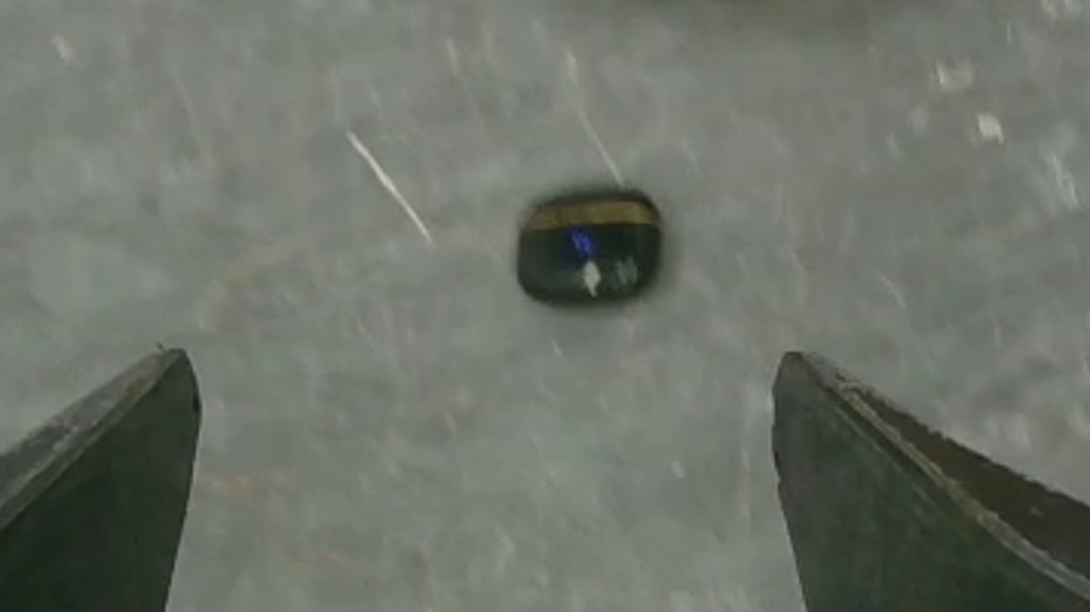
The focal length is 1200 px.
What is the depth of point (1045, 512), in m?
0.09
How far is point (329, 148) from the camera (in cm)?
51.8
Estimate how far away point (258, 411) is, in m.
0.48
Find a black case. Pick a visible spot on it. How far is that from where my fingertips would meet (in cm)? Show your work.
Where the fingertips would meet: at (484, 387), depth: about 14.9 cm
Black case: at (589, 246), depth: about 42.1 cm
Forward = object depth - fingertip depth = 42.1 - 14.9 = 27.2 cm
Right of the fingertips: about 3.3 cm
Down from the fingertips: about -1.1 cm
Total distance = sqrt(forward^2 + right^2 + down^2) = sqrt(27.2^2 + 3.3^2 + (-1.1)^2) = 27.4 cm
